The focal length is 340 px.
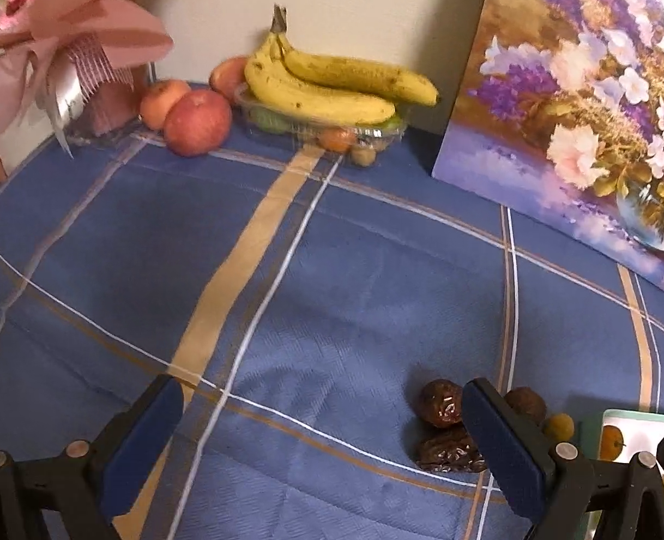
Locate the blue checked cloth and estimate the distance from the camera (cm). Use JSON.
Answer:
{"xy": [313, 277], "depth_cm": 25.8}

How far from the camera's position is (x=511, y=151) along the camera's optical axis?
303 millimetres

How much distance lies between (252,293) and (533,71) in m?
0.335

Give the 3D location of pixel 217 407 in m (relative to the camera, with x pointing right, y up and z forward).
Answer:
(-0.074, -0.089, 0.195)

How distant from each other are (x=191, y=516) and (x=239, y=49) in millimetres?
498

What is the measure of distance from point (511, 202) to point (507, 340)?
175 mm

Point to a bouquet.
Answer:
[68,15]

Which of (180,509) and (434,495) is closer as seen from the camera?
(180,509)

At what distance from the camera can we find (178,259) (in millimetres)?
253

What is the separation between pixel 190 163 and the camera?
12.69 inches

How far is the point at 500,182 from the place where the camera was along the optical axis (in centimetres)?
32.9

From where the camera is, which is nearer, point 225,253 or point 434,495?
point 434,495

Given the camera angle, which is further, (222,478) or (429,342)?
(429,342)

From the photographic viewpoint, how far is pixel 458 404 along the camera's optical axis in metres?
0.191

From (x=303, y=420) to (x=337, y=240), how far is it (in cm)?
14.9

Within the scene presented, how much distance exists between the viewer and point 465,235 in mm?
304

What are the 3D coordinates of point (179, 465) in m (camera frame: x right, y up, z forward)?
(-0.095, -0.123, 0.169)

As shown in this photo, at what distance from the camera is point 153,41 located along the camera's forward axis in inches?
8.19

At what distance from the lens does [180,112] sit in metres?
0.294
